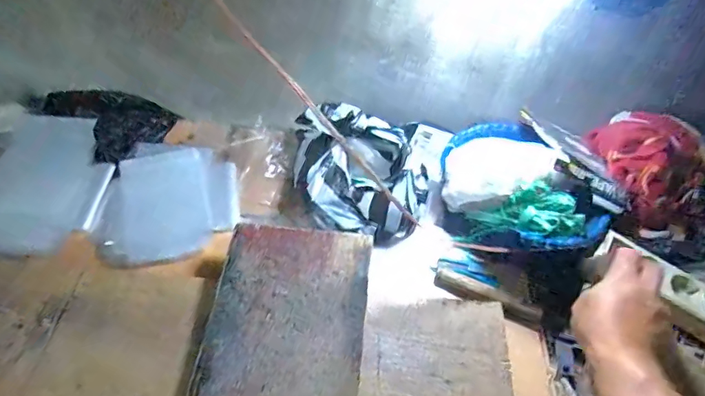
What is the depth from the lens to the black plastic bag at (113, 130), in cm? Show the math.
Opposite edges: (26, 108), (183, 118)
Real span across the view: about 26.0 cm
Apparent span = sqrt((183 - 26)^2 + (118 - 108)^2) = 157 px
Focal length: about 440 px
Distance = focal length * real span / apparent span = 440 * 26.0 / 157 = 72.9 cm
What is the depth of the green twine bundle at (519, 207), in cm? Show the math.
Opposite edges: (467, 218), (584, 213)
Real span across the view: about 15.7 cm
Apparent span = sqrt((584 - 467)^2 + (218 - 213)^2) = 117 px
Distance = focal length * real span / apparent span = 440 * 15.7 / 117 = 59.0 cm
